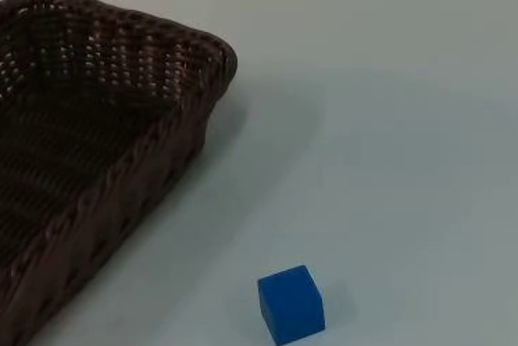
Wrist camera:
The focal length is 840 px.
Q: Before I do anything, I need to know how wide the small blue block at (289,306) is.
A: 36 millimetres
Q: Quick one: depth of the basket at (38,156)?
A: 560 millimetres
